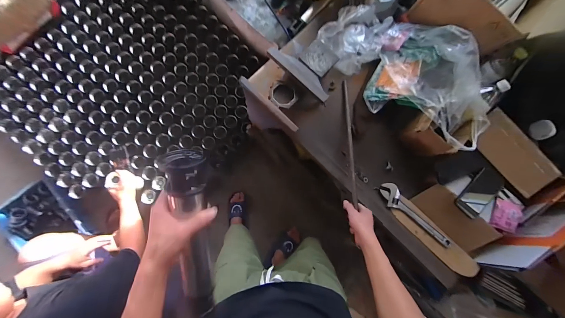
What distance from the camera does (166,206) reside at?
1.341 feet

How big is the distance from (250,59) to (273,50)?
0.710m

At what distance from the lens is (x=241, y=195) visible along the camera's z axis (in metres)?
1.468

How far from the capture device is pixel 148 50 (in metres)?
1.283

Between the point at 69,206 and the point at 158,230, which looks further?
the point at 69,206

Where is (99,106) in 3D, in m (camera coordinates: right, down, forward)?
(-0.924, -0.265, 1.224)

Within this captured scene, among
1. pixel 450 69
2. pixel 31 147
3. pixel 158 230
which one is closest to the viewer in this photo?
pixel 158 230

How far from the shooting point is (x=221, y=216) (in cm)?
145.5

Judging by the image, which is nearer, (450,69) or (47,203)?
(450,69)

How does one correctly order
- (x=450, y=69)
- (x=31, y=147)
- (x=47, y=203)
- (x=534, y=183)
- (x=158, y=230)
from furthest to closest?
1. (x=47, y=203)
2. (x=31, y=147)
3. (x=534, y=183)
4. (x=450, y=69)
5. (x=158, y=230)

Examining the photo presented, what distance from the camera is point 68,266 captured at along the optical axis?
2.889ft

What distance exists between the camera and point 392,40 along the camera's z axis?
80.0 cm

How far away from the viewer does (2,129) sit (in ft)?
3.878

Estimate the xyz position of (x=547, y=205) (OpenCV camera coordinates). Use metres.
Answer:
(0.857, 0.150, 0.783)

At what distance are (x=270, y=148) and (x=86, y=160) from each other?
3.058 ft

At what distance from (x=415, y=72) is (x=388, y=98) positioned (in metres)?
0.107

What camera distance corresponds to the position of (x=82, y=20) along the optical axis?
1.283 metres

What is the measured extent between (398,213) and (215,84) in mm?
1054

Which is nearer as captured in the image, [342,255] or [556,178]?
[556,178]

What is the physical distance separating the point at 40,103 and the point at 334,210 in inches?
63.17

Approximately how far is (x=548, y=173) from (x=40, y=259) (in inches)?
73.01

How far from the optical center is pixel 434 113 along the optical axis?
27.65 inches

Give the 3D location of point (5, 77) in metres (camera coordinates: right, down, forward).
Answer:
(-1.389, -0.407, 1.213)
